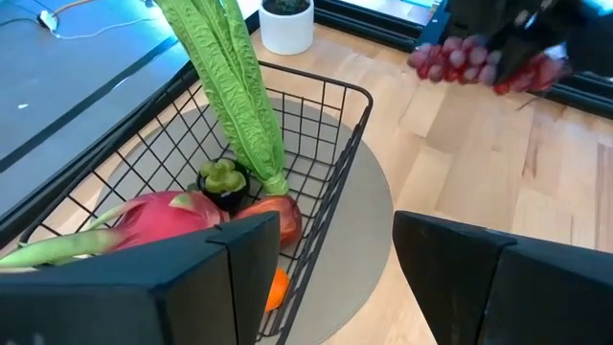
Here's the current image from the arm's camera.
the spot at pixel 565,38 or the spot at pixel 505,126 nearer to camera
The spot at pixel 565,38.
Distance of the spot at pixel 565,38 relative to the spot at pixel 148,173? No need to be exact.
46cm.
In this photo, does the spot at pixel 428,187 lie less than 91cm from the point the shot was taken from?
Yes.
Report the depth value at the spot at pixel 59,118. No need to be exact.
172cm.
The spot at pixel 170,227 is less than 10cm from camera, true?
No.
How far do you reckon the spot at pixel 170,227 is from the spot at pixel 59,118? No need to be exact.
199cm.
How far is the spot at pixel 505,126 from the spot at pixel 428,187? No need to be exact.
19cm.
